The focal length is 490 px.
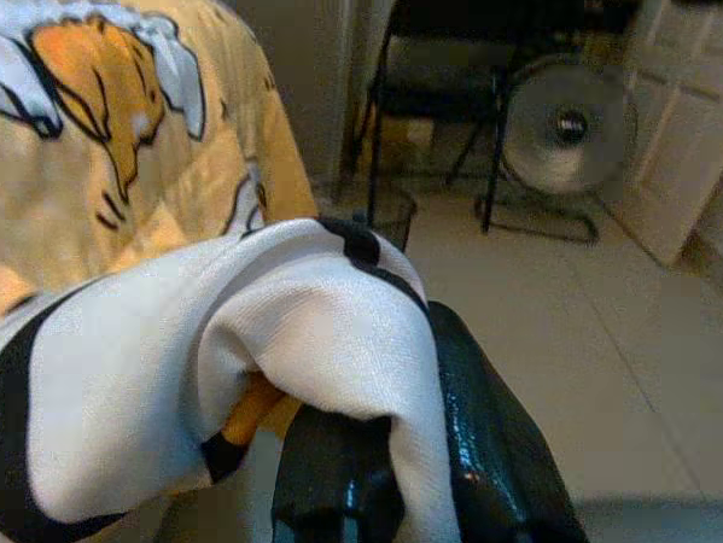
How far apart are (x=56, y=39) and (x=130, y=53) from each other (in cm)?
7.6

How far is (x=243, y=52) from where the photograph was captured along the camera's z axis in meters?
0.68

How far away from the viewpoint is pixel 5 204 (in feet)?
0.89

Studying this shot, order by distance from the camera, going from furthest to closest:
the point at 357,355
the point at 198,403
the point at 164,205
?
the point at 164,205, the point at 198,403, the point at 357,355

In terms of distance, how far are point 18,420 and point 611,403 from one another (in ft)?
3.20

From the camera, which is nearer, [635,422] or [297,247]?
[297,247]

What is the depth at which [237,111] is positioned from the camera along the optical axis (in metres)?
0.64

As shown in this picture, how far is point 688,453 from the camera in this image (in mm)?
831

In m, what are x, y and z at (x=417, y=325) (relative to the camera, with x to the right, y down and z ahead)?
(0.007, 0.007, 0.065)

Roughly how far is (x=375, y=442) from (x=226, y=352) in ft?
0.09

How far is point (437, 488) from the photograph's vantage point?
0.06 m

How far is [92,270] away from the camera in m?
0.34

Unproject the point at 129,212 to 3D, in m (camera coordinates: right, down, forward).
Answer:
(-0.181, -0.046, 0.384)

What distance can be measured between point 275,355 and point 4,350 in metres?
0.07

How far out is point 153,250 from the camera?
0.41 meters

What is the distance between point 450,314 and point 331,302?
2.9 cm

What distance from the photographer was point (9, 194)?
0.27 meters

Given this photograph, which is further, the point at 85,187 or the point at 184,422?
the point at 85,187

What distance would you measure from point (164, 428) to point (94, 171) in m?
0.32

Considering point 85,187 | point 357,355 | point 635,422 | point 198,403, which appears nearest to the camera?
point 357,355

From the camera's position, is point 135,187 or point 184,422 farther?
point 135,187

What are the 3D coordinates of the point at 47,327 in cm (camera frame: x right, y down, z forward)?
(-6.1, 1.1, 9.5)

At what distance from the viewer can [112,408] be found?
7.8 centimetres
